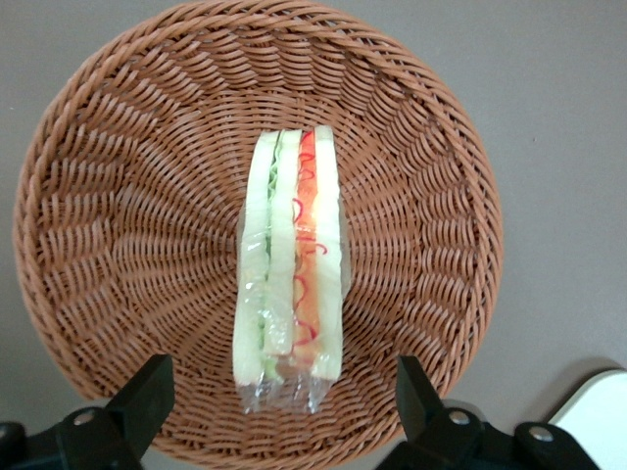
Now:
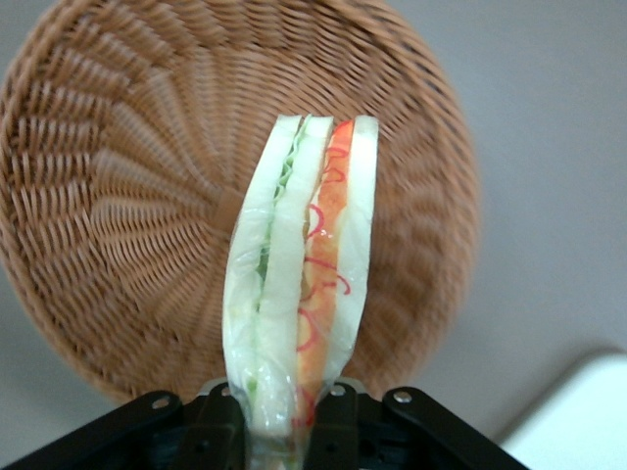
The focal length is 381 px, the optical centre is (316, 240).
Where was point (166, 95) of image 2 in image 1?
[193, 134]
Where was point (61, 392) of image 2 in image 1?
hidden
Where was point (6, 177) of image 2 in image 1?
[36, 219]
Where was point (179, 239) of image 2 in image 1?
[205, 274]
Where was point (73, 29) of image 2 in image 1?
[113, 76]
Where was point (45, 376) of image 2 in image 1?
[56, 419]
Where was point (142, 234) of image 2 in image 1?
[167, 270]
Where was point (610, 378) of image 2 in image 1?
[615, 391]
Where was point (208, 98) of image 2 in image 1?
[235, 137]
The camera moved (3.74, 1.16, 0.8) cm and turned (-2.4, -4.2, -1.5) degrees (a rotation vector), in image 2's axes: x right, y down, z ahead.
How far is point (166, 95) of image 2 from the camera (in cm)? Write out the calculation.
In image 1: (193, 134)
Lens distortion: small
With the camera's turn undone = (193, 134) rotated by (2.4, 4.2, 1.5) degrees = (225, 116)
Parallax in x = 225 − 166 = 59 px
Pixels from centre = 225 − 316 = -91 px
Depth = (focal length × move right − pixels from centre × move ahead) / parallax = (381 × 3.74 − (-91) × 0.8) / 59 = (1424.94 − (-72.8)) / 59 = 1497.74 / 59 = 25.4 cm
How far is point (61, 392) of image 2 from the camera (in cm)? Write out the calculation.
In image 1: hidden, so can't triangulate
Depth by eye ≈ 31.8 cm
